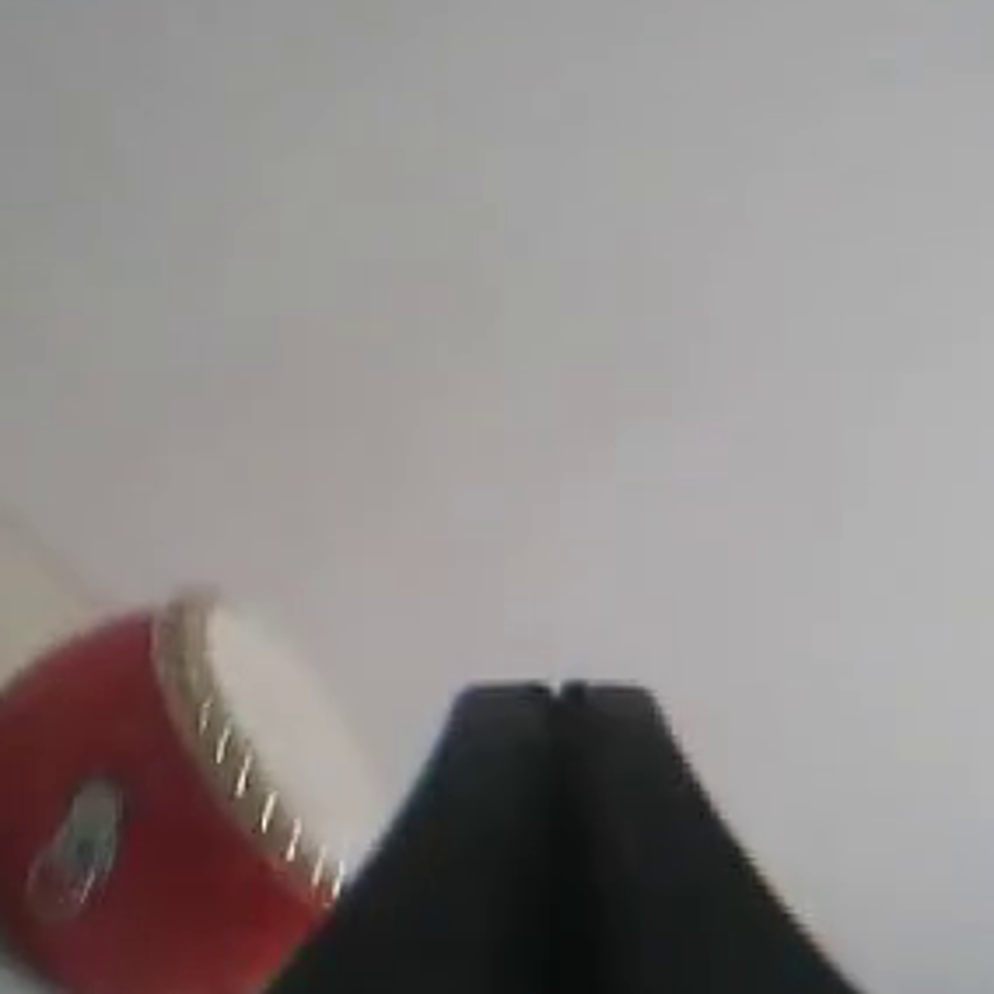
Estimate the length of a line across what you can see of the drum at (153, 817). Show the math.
True span: about 13.2 cm
Endpoints: (20, 951), (304, 666)
Apparent span = sqrt((304 - 20)^2 + (951 - 666)^2) = 402 px
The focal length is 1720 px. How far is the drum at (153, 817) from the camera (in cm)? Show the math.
Distance = focal length * true span / apparent span = 1720 * 13.2 / 402 = 56.5 cm
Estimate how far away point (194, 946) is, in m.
0.53
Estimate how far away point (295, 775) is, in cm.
55.5
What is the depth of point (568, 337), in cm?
75.0
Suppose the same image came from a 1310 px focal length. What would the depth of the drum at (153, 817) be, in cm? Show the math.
Distance = focal length * true span / apparent span = 1310 * 13.2 / 402 = 43.0 cm
